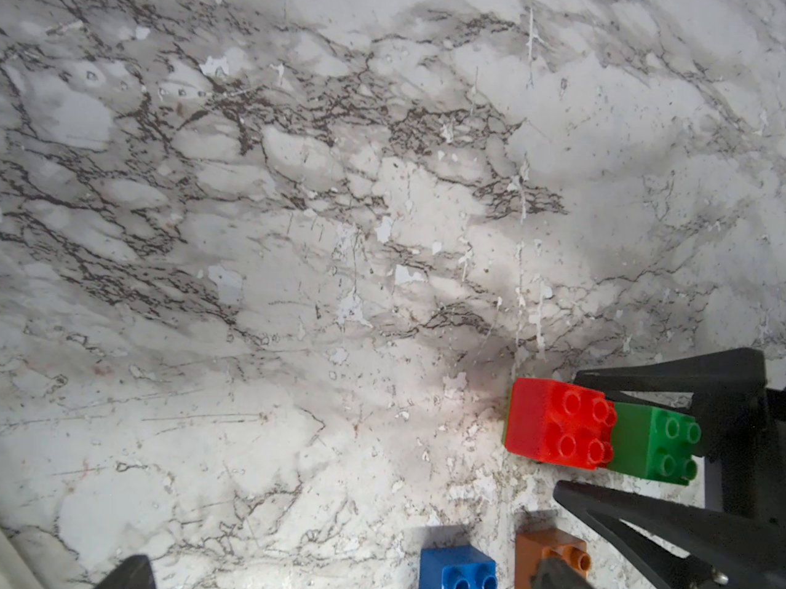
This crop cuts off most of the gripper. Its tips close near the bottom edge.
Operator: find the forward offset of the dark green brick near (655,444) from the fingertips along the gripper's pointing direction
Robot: Approximately 3.2 inches
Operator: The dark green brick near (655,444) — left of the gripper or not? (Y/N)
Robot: N
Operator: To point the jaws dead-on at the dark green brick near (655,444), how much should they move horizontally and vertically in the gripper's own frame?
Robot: 5.5 inches right; 1.4 inches down
